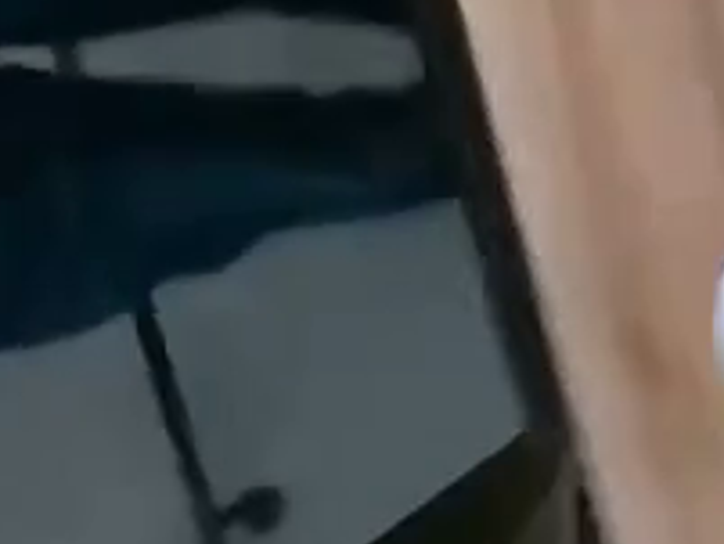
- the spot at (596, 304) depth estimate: 35.7 cm
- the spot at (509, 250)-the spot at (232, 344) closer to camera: The spot at (509, 250)
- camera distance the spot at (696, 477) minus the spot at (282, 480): -142.7 cm
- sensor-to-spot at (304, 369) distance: 168.7 cm
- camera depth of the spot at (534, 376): 38.2 cm
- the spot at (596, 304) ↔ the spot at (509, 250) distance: 3.6 cm
